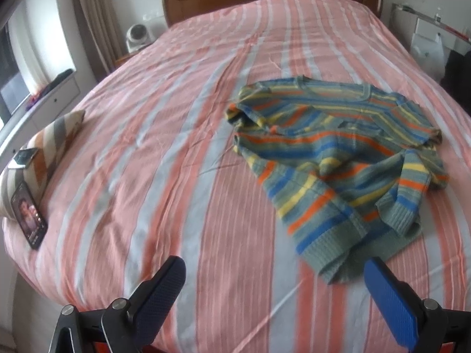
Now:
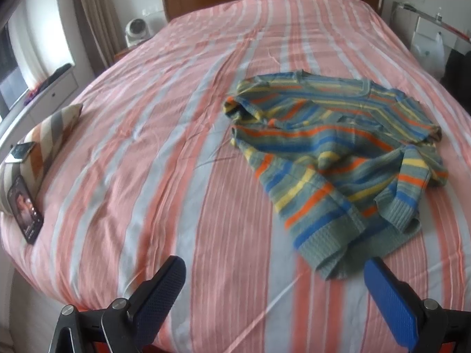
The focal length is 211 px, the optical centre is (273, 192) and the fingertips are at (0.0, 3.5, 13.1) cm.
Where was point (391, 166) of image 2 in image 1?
[392, 170]
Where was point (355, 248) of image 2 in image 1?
[357, 252]
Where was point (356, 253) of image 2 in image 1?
[358, 257]
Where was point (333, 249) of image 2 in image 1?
[336, 254]
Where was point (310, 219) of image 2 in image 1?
[313, 225]
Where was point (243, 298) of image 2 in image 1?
[247, 302]
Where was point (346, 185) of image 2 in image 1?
[348, 190]
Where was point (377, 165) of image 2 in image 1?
[378, 170]
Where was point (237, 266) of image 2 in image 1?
[241, 271]
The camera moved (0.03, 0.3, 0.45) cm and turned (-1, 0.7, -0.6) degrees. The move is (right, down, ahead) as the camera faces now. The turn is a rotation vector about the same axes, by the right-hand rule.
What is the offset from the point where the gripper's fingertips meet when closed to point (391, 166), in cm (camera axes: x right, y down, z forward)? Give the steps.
In image 1: (392, 170)
Lens distortion: too large to triangulate
Depth ≈ 24.5 cm
Right of the camera ≈ 15.4 cm
Down from the camera ≈ -3.4 cm
From the fingertips = (right, down, depth) − fingertips = (15.4, -3.4, 24.5) − (0.0, 3.5, 13.1) = (15.4, -6.9, 11.4) cm
If I closed now, would that point be between the fingertips? no
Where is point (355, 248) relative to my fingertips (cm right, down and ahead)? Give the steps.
In image 1: (357, 252)
Lens distortion: small
Corrected for the turn = (357, 252) rotated by (1, -0.7, 0.6) degrees = (353, 249)
Disparity in x = 353 − 355 = -2 px, too small to triangulate
Depth ≈ 20.3 cm
Right of the camera ≈ 8.5 cm
Down from the camera ≈ 5.8 cm
From the fingertips = (right, down, depth) − fingertips = (8.5, 5.8, 20.3) − (0.0, 3.5, 13.1) = (8.5, 2.3, 7.2) cm
If I closed now, would that point be between the fingertips? no
